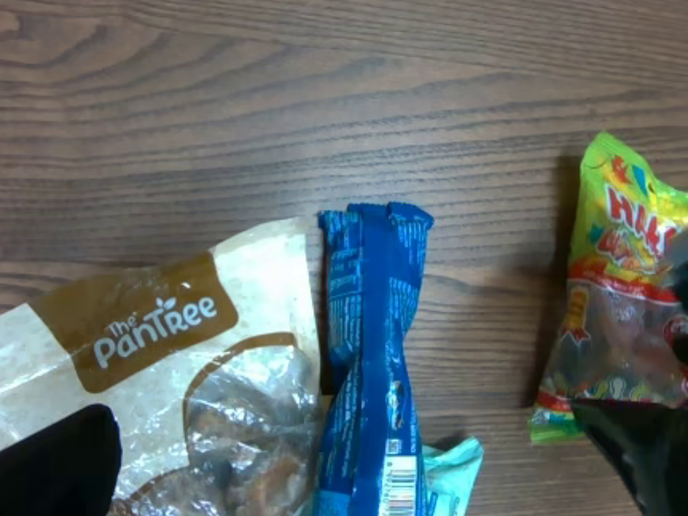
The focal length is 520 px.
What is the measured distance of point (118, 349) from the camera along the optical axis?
22.6 cm

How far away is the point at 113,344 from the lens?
0.742 ft

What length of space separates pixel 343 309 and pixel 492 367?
10.8 centimetres

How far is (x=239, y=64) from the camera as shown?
0.925 feet

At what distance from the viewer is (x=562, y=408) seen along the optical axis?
27.5cm

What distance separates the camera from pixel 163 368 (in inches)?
9.05

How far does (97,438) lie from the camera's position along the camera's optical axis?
0.092 m

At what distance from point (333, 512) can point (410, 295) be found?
0.101 meters

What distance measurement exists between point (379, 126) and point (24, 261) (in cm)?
19.3

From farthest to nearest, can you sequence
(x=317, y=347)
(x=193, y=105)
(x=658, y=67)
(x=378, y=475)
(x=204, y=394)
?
1. (x=658, y=67)
2. (x=193, y=105)
3. (x=317, y=347)
4. (x=204, y=394)
5. (x=378, y=475)

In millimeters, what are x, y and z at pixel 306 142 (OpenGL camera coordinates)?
(-20, 63, -286)

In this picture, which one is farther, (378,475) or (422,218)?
(422,218)

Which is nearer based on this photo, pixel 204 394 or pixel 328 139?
pixel 204 394

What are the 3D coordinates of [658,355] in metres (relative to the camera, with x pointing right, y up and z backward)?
(0.170, -0.053, -0.266)

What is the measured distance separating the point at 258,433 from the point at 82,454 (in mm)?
166

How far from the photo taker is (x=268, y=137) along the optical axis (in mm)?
283

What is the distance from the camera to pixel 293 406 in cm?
25.0

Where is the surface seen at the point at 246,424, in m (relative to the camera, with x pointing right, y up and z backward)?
(-0.045, -0.077, -0.243)

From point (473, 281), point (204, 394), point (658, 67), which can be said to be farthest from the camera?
point (658, 67)

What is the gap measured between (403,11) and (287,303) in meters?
0.183

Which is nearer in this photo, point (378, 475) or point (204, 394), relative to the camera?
point (378, 475)

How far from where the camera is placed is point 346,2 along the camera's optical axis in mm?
293

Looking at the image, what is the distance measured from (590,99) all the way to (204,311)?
26.4 centimetres
